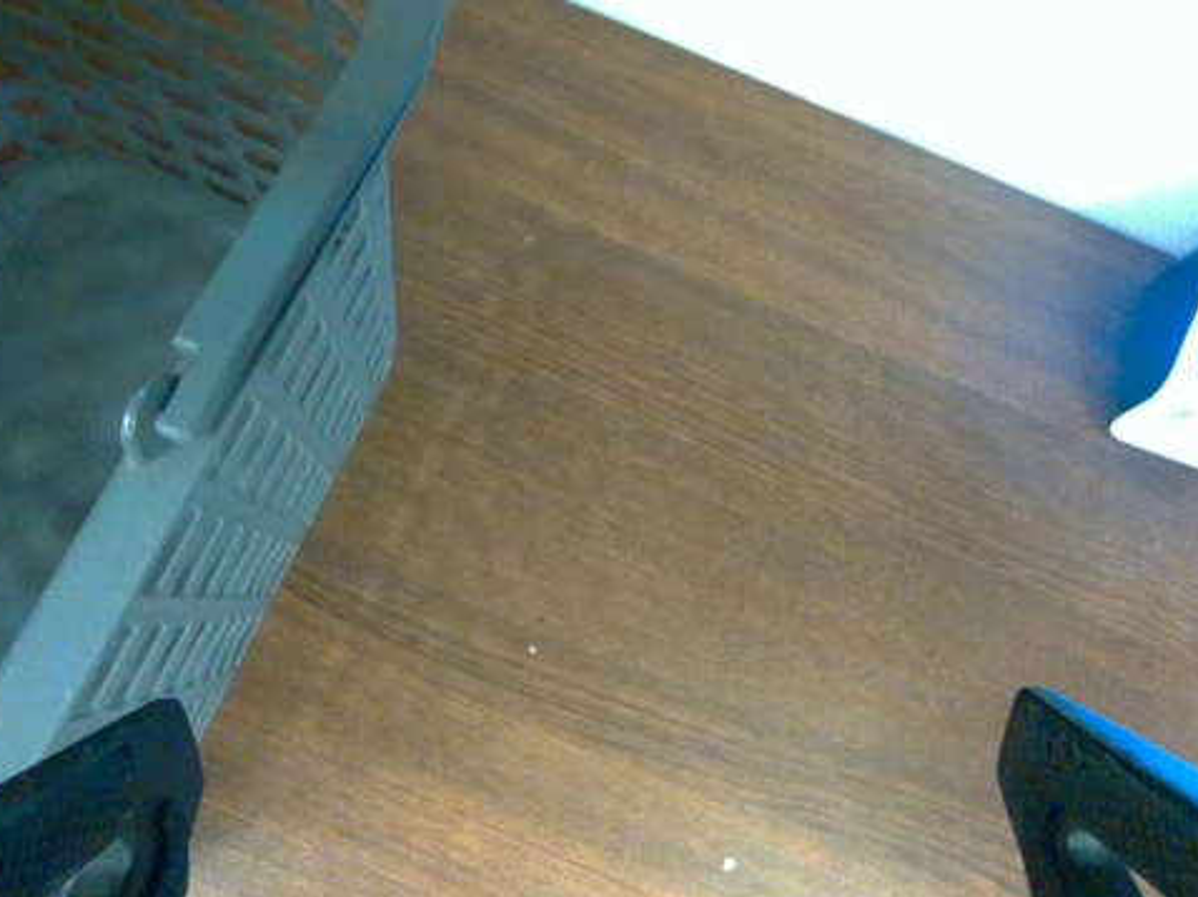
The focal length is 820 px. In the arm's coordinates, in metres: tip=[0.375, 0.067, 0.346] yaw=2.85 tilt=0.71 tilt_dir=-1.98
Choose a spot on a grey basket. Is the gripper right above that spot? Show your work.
Grey basket: pixel (239, 98)
Going straight down, the gripper lands at: (536, 676)
Gap right in the image: about -0.148 m
Gap up in the image: about 0.256 m
Image right, in the arm's axes = (cos(yaw), sin(yaw)) = (cos(2.85), sin(2.85)) = (-0.958, 0.287)
Image up, in the arm's axes = (-sin(yaw), cos(yaw)) = (-0.287, -0.958)
Move = gap right * image right + gap up * image up = -0.148 * (-0.958, 0.287) + 0.256 * (-0.287, -0.958) = (0.068, -0.288) m
Target = tip + move = (0.375, 0.067) + (0.068, -0.288) = (0.443, -0.221) m
Distance to move = sqrt(0.068^2 + (-0.288)^2) = 0.296 m
Lined up (within 0.02 m)? 0.296 >= 0.02, so no
